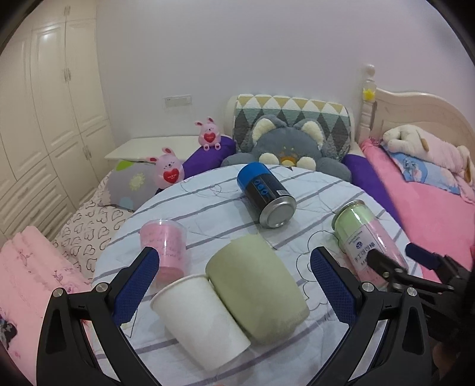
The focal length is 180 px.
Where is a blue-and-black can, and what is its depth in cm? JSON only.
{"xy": [265, 194], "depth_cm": 26.5}
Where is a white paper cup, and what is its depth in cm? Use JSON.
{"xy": [200, 319], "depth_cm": 12.9}
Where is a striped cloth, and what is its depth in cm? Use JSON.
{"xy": [312, 193], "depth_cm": 34.2}
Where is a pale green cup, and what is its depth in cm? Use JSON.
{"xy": [255, 291], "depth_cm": 14.6}
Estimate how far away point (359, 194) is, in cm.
32.7
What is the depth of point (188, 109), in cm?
121.9
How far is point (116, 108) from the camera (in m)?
1.371
